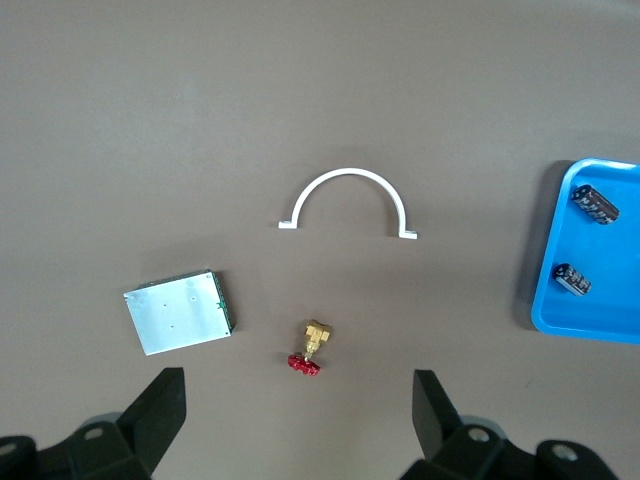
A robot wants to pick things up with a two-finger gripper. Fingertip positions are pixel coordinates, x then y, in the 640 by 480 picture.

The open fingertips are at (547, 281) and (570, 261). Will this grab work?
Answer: Yes

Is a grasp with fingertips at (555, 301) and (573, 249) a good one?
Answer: Yes

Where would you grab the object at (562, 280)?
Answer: [[554, 289], [577, 266]]

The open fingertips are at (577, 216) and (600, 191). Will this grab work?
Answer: Yes

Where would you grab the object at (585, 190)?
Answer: [[572, 224], [605, 183]]

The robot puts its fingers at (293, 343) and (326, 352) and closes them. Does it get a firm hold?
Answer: Yes

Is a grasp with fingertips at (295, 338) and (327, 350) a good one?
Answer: Yes

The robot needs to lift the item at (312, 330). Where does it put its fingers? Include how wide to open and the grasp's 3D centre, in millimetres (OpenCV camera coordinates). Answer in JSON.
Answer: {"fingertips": [[299, 340], [324, 348]], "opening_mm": 41, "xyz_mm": [-18, 153, 594]}

